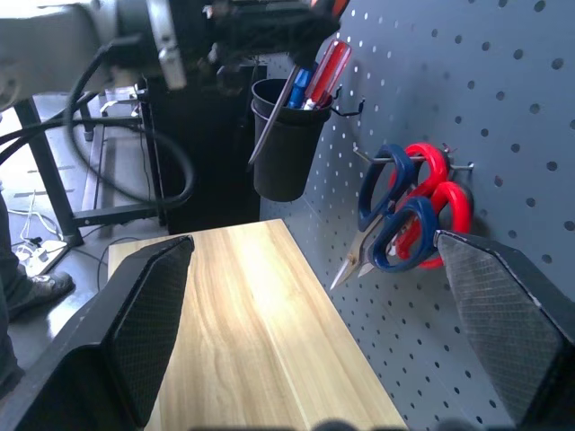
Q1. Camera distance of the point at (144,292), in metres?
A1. 0.072

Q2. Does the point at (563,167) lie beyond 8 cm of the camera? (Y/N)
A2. Y.

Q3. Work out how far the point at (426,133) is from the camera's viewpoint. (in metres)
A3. 0.272

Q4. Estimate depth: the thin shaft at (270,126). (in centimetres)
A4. 32.3

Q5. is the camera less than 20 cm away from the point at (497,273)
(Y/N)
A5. Y.

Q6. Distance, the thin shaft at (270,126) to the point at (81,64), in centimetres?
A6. 15.8

